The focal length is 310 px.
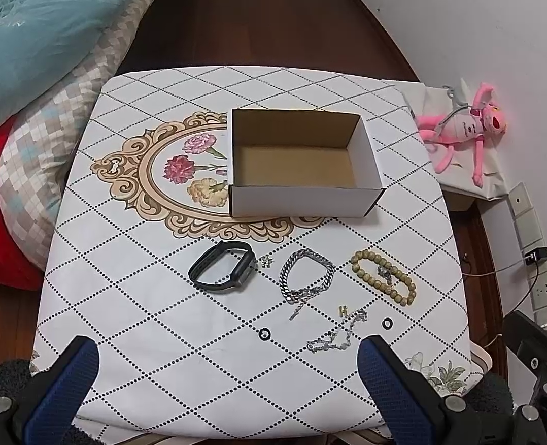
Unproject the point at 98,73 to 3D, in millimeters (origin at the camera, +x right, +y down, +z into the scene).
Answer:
(-330, -305, 494)

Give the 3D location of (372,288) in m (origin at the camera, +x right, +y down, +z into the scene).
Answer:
(0.120, 0.076, 0.354)

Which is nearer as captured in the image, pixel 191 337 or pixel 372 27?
pixel 191 337

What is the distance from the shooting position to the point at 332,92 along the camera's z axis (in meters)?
0.500

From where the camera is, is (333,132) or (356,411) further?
(333,132)

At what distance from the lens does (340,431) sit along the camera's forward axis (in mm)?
285

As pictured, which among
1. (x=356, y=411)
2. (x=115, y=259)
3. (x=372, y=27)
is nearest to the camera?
(x=356, y=411)

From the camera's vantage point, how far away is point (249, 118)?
378 millimetres

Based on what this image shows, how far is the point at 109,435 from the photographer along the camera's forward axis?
0.819 ft

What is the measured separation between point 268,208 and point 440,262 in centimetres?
24.5

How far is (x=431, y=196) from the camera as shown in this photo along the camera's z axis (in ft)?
1.394

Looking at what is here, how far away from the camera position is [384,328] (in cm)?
33.4

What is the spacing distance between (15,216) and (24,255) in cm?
9.1

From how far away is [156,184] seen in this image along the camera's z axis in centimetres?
38.3

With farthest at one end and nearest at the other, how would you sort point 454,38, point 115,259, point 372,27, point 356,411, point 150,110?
1. point 372,27
2. point 454,38
3. point 150,110
4. point 115,259
5. point 356,411

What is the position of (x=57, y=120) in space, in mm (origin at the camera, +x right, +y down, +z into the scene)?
(-350, -180, 408)

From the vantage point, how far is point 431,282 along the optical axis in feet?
1.201

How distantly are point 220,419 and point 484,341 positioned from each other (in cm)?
89.3

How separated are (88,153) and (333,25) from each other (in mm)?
1560

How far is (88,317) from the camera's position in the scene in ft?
0.972

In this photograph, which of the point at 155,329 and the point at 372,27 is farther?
the point at 372,27

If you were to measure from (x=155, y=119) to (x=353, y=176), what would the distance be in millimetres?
303

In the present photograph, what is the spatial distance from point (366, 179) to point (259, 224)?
0.146m
